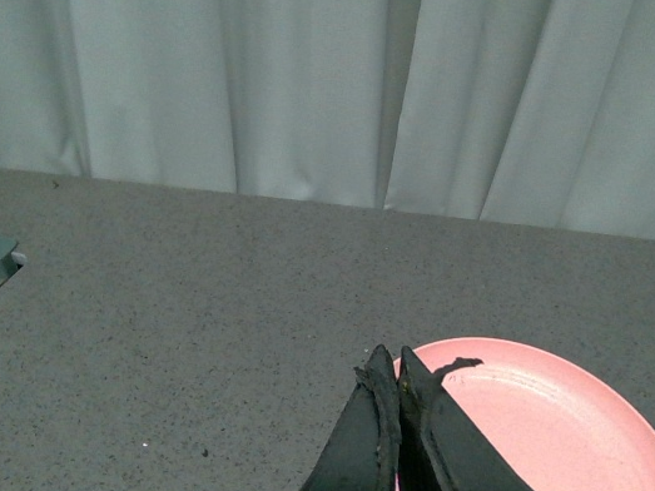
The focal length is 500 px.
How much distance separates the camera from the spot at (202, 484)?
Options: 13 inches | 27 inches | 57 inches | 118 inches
13 inches
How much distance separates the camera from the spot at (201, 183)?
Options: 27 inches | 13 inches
27 inches
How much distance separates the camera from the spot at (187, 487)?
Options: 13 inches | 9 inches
13 inches
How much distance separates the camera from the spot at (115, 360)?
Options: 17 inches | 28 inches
17 inches
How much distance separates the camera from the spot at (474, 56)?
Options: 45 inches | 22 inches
22 inches
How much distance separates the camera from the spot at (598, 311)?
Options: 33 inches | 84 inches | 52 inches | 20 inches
20 inches
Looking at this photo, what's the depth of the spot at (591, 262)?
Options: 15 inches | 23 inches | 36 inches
23 inches
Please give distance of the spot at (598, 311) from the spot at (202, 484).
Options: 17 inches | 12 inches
17 inches
